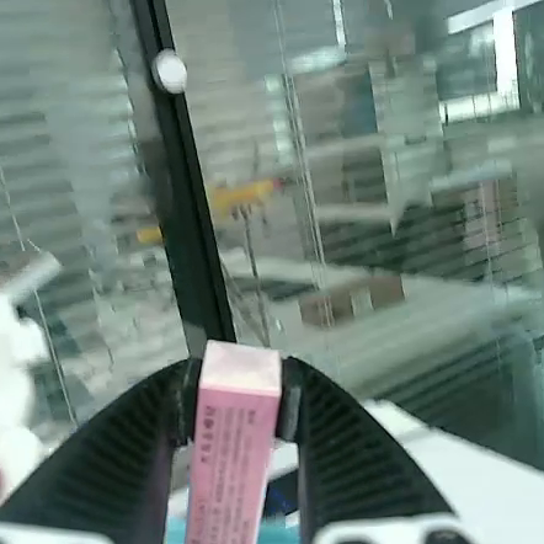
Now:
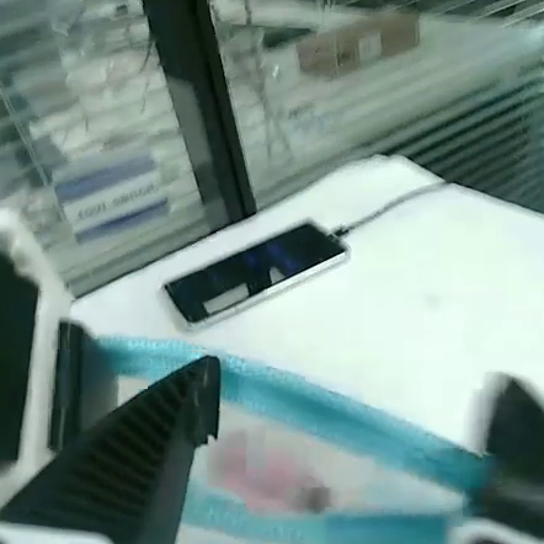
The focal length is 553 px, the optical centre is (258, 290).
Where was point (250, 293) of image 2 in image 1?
hidden
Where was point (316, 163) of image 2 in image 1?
hidden
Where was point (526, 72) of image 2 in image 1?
[500, 326]
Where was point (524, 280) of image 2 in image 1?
[510, 527]
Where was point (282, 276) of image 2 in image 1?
[283, 514]
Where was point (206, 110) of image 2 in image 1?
hidden
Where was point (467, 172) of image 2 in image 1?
[459, 415]
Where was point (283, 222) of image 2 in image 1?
[282, 457]
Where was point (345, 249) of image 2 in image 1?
hidden
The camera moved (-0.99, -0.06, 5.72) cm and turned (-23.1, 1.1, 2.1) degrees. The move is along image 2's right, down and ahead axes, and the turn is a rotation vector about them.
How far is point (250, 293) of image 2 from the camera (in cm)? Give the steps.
Match in image 1: hidden, so can't triangulate
Depth by eye ~ 48.7 cm
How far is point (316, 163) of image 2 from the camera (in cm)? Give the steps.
Match in image 1: hidden, so can't triangulate
Depth by eye ~ 64.3 cm
